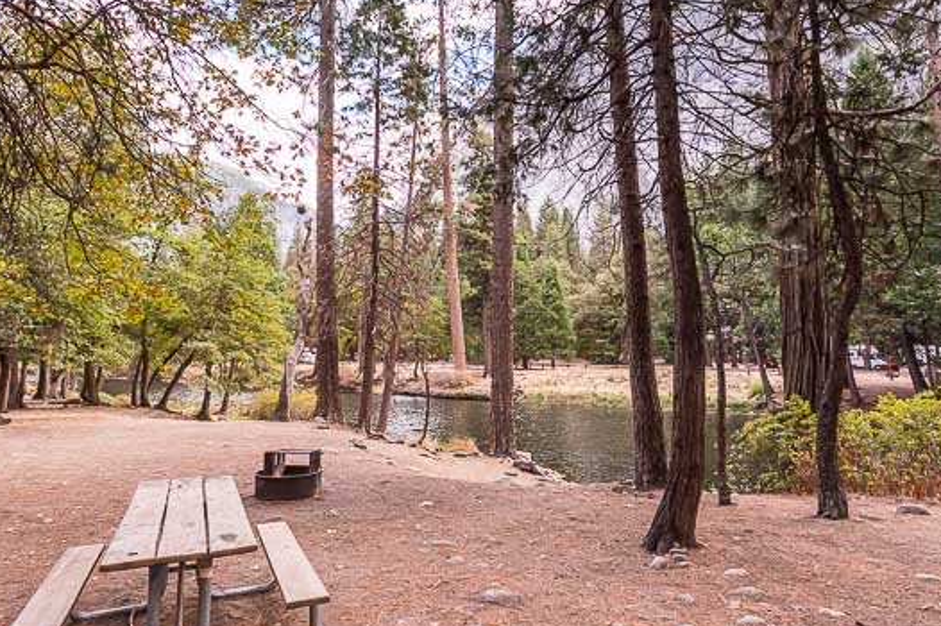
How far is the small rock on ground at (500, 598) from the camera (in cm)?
297.1
